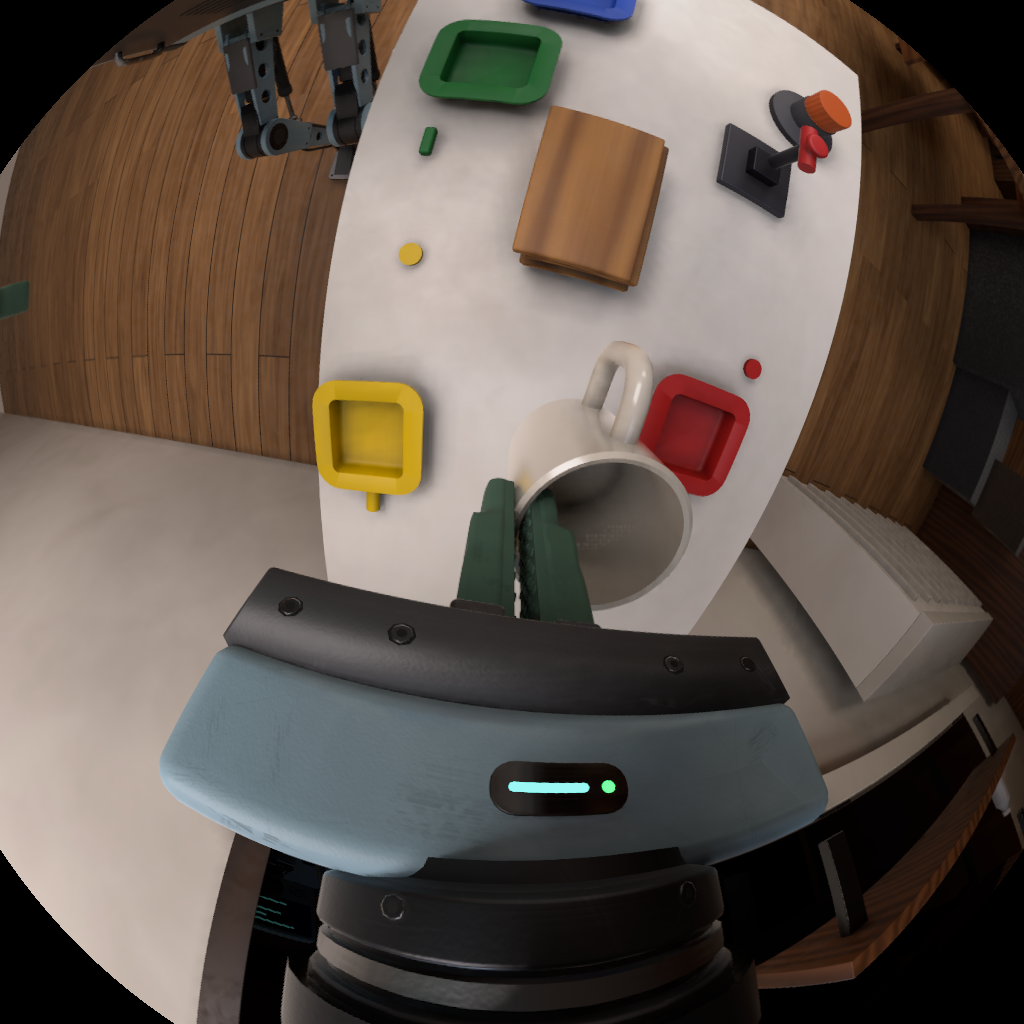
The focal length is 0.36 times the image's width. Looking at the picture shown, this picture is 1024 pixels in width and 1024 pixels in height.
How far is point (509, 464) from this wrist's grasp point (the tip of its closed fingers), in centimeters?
3.8

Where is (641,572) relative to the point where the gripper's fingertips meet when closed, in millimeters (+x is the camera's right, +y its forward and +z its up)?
(57, 8, -31)

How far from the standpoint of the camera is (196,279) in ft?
2.675

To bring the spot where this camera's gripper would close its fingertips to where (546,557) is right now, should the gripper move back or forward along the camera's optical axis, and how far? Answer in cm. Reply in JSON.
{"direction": "back", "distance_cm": 4.6}

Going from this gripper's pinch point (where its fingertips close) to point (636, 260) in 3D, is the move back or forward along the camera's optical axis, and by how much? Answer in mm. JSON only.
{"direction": "forward", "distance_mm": 97}

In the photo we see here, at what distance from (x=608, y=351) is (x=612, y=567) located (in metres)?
0.101

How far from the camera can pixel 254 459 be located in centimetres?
116.0

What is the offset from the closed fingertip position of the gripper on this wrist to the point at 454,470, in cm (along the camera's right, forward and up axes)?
(-6.8, 26.5, 4.4)

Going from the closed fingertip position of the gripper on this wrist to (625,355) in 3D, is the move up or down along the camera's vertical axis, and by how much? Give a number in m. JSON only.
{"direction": "up", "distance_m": 0.056}

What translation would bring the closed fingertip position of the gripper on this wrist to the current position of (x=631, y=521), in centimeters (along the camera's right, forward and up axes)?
(6.1, 3.4, -0.9)

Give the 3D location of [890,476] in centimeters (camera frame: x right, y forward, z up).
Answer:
(197.0, 119.3, 18.5)

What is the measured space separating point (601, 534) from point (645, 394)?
94mm

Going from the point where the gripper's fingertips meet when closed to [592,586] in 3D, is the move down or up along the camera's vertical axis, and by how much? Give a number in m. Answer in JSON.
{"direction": "down", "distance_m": 0.038}

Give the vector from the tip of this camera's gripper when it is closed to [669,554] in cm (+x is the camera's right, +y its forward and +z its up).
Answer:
(6.6, -0.4, -2.2)

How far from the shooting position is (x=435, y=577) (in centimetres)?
49.9

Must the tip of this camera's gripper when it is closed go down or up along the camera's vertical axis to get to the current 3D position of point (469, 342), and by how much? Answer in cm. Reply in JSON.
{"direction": "up", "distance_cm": 16.7}

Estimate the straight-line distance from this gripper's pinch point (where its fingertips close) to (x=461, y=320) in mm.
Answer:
265

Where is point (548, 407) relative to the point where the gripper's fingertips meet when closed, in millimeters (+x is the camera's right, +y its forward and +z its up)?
(17, 36, 51)

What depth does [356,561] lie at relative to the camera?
48.7 cm

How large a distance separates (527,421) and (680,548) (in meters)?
0.101
